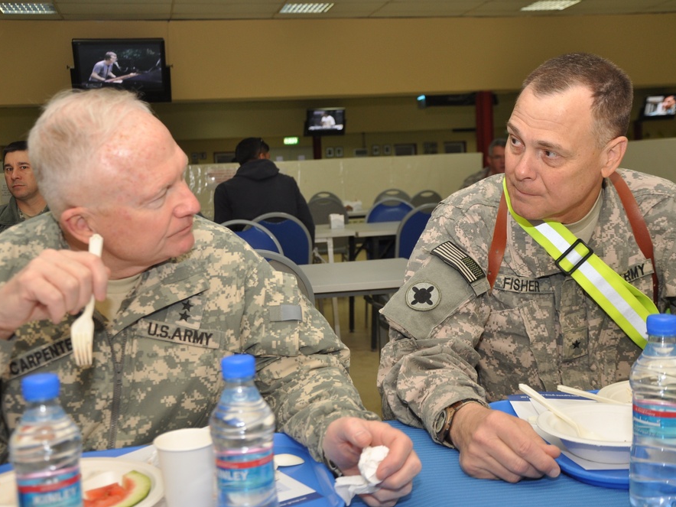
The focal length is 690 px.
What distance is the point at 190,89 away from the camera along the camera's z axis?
28.4 ft

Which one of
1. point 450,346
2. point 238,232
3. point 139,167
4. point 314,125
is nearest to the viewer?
point 139,167

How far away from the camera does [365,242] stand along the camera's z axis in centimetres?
565

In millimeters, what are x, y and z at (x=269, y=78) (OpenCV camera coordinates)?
(-870, -2226, 8825)

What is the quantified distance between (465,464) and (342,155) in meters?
12.7

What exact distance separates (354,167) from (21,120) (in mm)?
5448

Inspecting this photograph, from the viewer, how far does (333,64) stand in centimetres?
891

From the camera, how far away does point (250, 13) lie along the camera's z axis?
8.40 metres

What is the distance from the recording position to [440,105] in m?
13.2

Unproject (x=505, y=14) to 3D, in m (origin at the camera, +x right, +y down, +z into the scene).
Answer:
(2.17, -3.11, 9.00)

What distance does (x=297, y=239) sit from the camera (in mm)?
4704

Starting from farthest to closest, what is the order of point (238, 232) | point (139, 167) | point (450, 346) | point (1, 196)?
point (1, 196), point (238, 232), point (450, 346), point (139, 167)

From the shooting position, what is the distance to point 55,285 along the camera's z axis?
943 millimetres

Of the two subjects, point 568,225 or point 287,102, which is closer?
point 568,225

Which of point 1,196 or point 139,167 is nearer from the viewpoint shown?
point 139,167

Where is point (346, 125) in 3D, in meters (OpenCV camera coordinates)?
(0.15, -2.32, 12.63)

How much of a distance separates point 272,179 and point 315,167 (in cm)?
415

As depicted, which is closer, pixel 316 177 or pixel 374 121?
pixel 316 177

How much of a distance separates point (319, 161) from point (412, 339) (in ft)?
26.6

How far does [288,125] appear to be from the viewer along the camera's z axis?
1260cm

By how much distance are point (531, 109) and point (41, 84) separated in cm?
810

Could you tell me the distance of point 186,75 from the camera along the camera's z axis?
862 centimetres

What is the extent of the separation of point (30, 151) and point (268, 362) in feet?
1.95
